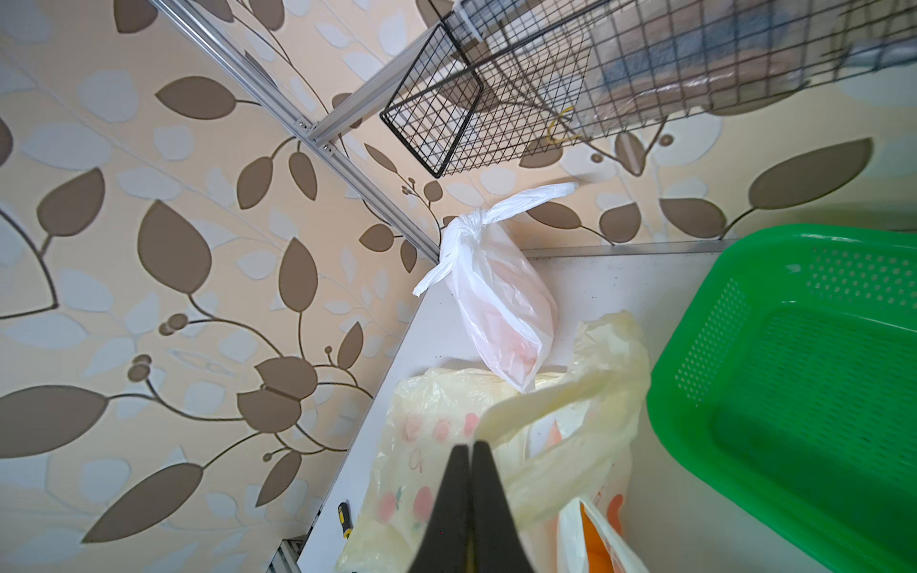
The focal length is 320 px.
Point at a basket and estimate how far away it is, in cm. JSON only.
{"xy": [781, 400], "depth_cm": 34.1}
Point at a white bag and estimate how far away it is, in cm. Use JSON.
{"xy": [507, 307], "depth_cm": 47.7}
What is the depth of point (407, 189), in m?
0.749
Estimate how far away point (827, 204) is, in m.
0.384
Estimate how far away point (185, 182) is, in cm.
58.8
